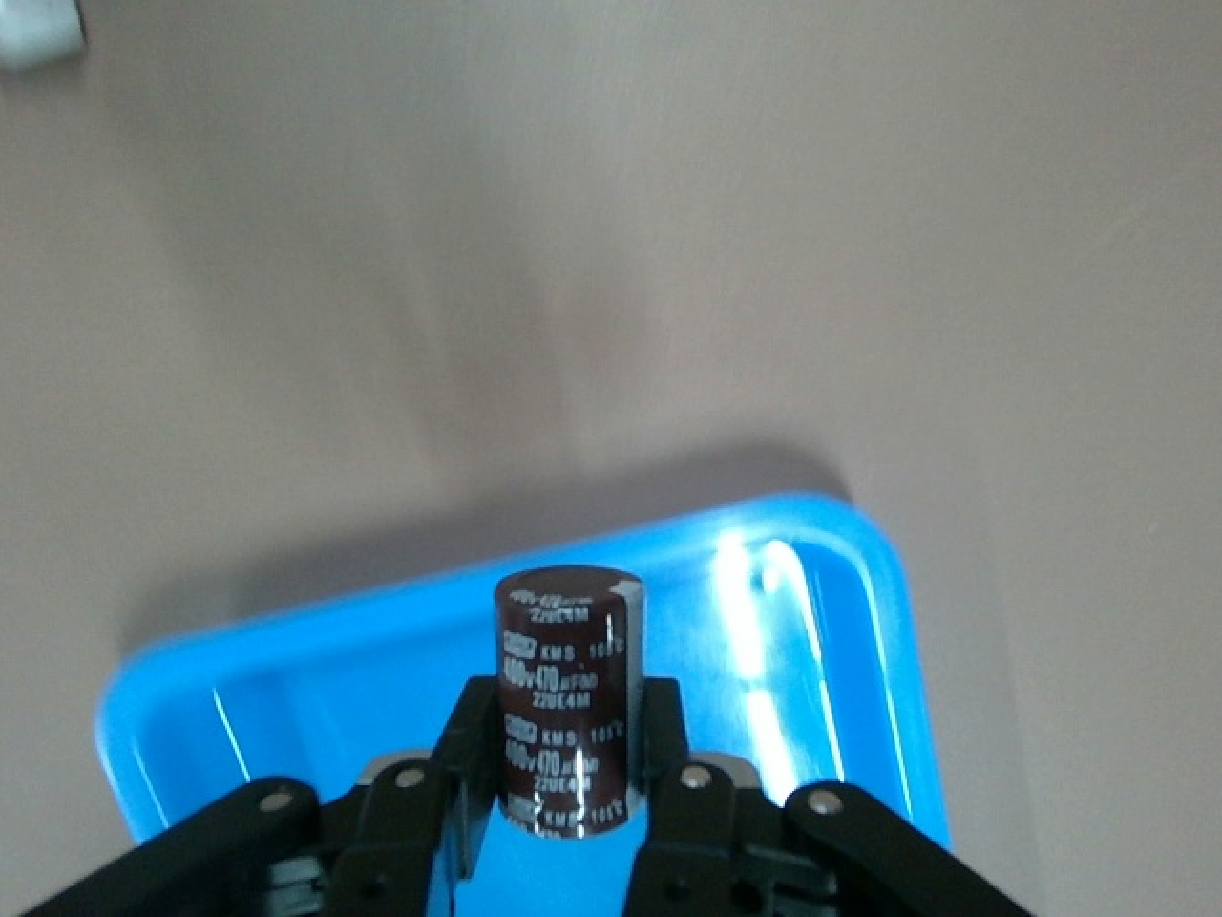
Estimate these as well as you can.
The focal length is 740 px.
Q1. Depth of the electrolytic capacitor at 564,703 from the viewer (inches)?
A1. 5.3 inches

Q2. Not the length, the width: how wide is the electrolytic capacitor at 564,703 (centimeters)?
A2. 2.7 centimeters

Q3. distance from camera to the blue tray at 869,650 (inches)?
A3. 9.3 inches

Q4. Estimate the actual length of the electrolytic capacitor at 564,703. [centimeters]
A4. 5.1 centimeters

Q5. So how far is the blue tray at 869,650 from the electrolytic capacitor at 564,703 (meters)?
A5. 0.136 meters

